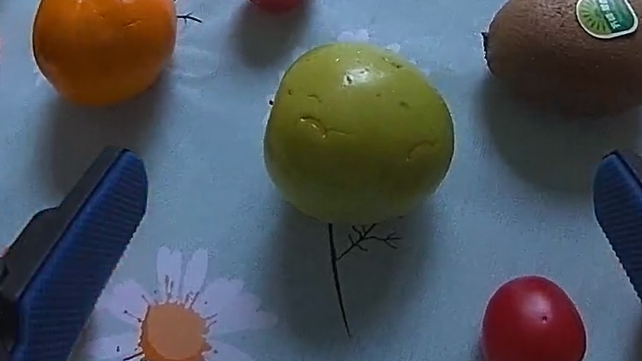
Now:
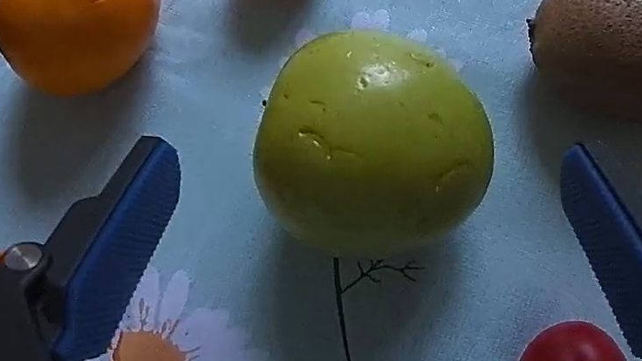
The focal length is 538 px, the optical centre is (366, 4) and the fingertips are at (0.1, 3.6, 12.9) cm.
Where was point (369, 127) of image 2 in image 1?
[354, 113]
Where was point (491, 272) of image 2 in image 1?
[459, 236]
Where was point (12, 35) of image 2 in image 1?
[53, 54]
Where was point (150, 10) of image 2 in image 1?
[170, 32]
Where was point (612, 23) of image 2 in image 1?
[549, 31]
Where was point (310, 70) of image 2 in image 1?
[307, 72]
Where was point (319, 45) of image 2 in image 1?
[313, 55]
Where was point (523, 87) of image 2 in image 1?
[480, 85]
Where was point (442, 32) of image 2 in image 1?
[413, 44]
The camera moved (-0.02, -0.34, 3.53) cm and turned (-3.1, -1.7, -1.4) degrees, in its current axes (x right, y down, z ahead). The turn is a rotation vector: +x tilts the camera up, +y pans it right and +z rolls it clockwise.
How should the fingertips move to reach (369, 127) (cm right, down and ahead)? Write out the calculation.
Match in image 1: (354, 113)
Lens distortion: small
Corrected for the turn = (354, 113) rotated by (3.1, 1.7, 1.4) degrees = (368, 83)
Parallax in y = 83 - 127 = -44 px
Pixels from centre = 83 - 4 = 79 px
Depth = (focal length * move down - pixels from centre * move ahead) / parallax = (538 * (-0.34) - 79 * 3.53) / (-44) = (-182.92 - 278.87) / (-44) = -461.79 / (-44) = 10.5 cm
Right of the camera = (x - centre x) * depth / focal length = (369 - 366) * 10.5 / 538 = 0.1 cm
Down from the camera = (y - centre y) * depth / focal length = (127 - 4) * 10.5 / 538 = 2.4 cm
From the fingertips = (right, down, depth) - fingertips = (0.1, 2.4, 10.5) - (0.1, 3.6, 12.9) = (0.0, -1.2, -2.4) cm
Between the fingers? maybe
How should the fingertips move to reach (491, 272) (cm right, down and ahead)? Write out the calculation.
Match in image 1: (459, 236)
Lens distortion: too large to triangulate
Estimated depth ≈ 12.9 cm
Right of the camera ≈ 3.4 cm
Down from the camera ≈ 7.2 cm
From the fingertips = (right, down, depth) - fingertips = (3.4, 7.2, 12.9) - (0.1, 3.6, 12.9) = (3.3, 3.6, 0.0) cm
Between the fingers? no
